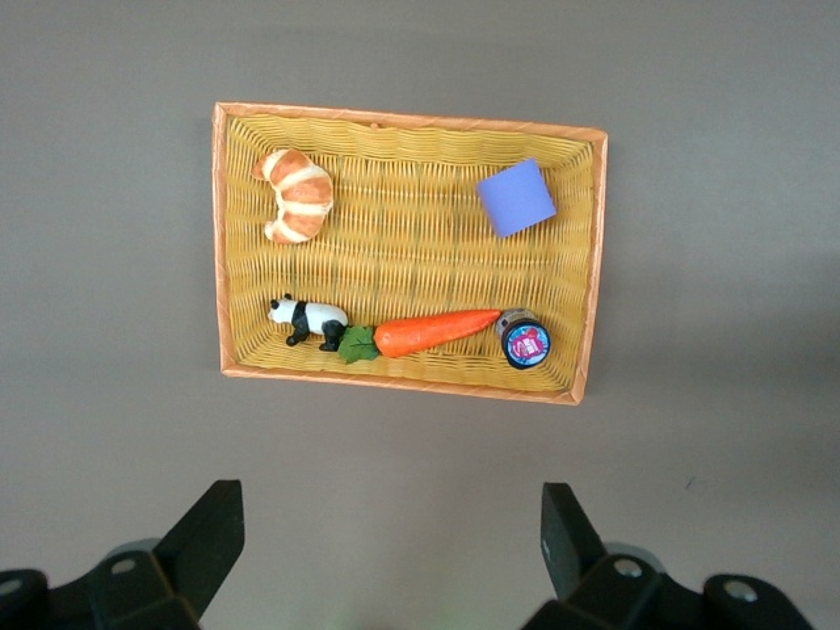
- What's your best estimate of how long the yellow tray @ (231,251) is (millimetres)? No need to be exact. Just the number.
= 403
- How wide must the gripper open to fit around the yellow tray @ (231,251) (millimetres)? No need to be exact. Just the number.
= 278
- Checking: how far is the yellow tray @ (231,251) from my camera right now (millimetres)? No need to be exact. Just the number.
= 553
